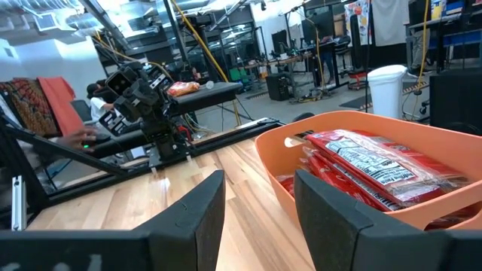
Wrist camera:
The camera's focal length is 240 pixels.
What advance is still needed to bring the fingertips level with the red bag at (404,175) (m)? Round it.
0.13 meters.
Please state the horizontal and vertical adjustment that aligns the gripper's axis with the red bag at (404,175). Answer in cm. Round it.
16 centimeters right; 7 centimeters down.
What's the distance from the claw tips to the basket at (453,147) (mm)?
278 millimeters.
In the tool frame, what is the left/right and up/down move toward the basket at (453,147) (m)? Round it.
0.23 meters right; 0.05 meters down.
